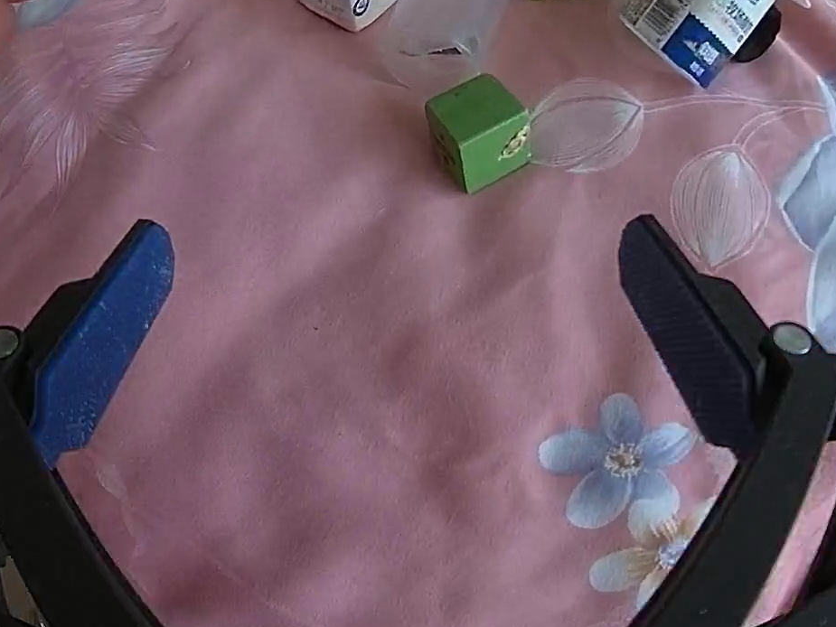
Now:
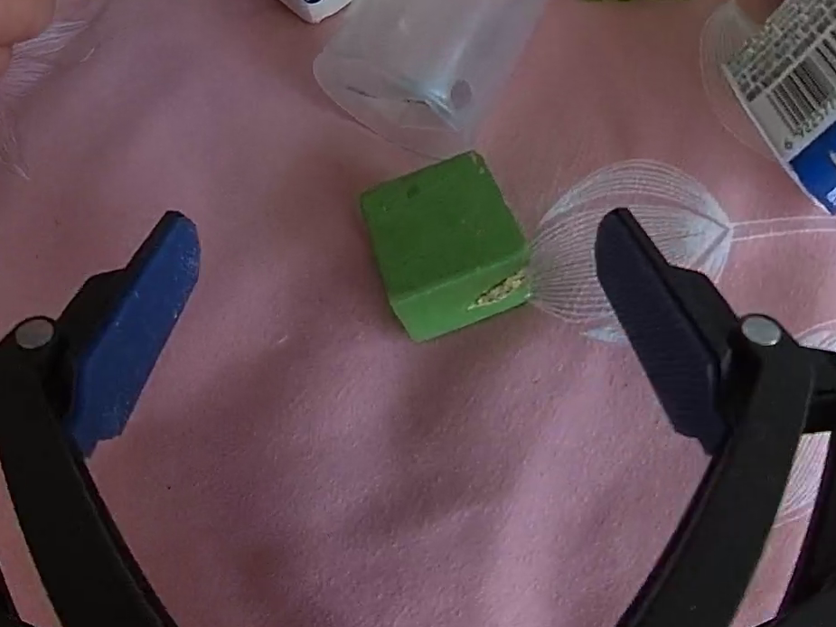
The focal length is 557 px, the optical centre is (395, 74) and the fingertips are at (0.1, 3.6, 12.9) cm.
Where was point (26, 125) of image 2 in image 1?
[143, 116]
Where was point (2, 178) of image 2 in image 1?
[131, 154]
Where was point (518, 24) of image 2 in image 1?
[497, 7]
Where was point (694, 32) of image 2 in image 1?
[604, 10]
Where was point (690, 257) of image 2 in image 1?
[620, 125]
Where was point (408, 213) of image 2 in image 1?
[456, 105]
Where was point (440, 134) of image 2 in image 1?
[464, 68]
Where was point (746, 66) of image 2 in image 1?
[630, 9]
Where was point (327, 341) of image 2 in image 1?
[411, 204]
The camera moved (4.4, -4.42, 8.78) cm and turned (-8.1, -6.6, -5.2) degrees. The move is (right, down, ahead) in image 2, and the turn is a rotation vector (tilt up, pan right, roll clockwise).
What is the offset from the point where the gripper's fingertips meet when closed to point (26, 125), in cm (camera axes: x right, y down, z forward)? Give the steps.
In image 1: (143, 116)
Lens distortion: too large to triangulate
Depth by eye ≈ 17.7 cm
Right of the camera ≈ -14.0 cm
Down from the camera ≈ 1.9 cm
Offset = (right, down, depth) − fingertips = (-14.0, 1.9, 17.7) − (0.1, 3.6, 12.9) = (-14.1, -1.7, 4.8) cm
Between the fingers? no
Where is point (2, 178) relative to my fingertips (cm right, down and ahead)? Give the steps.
In image 1: (131, 154)
Lens distortion: too large to triangulate
Depth by eye ≈ 16.3 cm
Right of the camera ≈ -14.3 cm
Down from the camera ≈ 3.8 cm
Offset = (right, down, depth) − fingertips = (-14.3, 3.8, 16.3) − (0.1, 3.6, 12.9) = (-14.4, 0.2, 3.4) cm
Between the fingers? no
